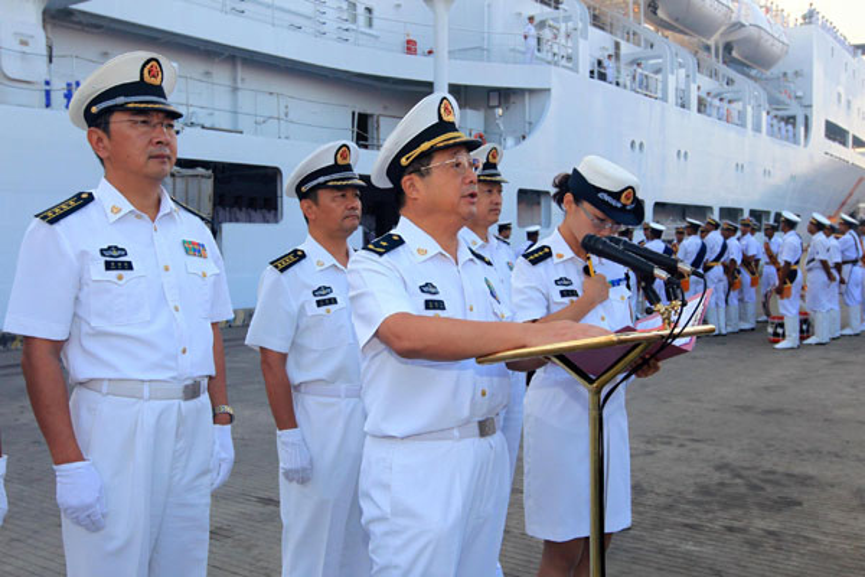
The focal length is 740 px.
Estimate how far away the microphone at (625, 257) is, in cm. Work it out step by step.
Edge pixels: (582, 238), (669, 276)
Actual size parallel to the image plane: about 20.8 cm
Apparent size = sqrt((669 - 582)^2 + (276 - 238)^2) = 95 px
Distance from the camera = focal length * actual size / apparent size = 740 * 20.8 / 95 = 162.0 cm
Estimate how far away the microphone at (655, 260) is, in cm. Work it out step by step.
Edge pixels: (608, 238), (702, 276)
Actual size parallel to the image plane: about 21.1 cm
Apparent size = sqrt((702 - 608)^2 + (276 - 238)^2) = 101 px
Distance from the camera = focal length * actual size / apparent size = 740 * 21.1 / 101 = 154.6 cm
